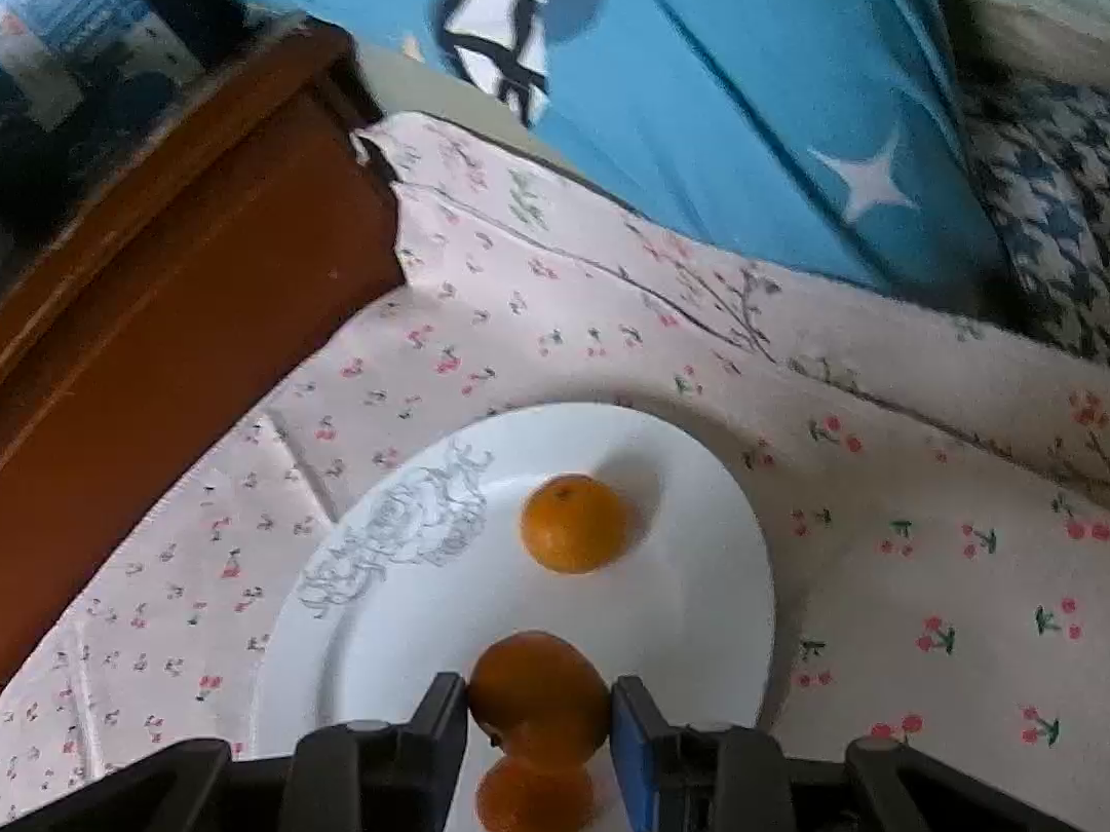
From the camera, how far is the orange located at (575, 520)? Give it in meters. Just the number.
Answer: 0.249
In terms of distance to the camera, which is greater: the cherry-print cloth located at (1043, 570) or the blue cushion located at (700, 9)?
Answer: cherry-print cloth
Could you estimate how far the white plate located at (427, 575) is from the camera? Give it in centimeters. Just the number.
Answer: 30.5
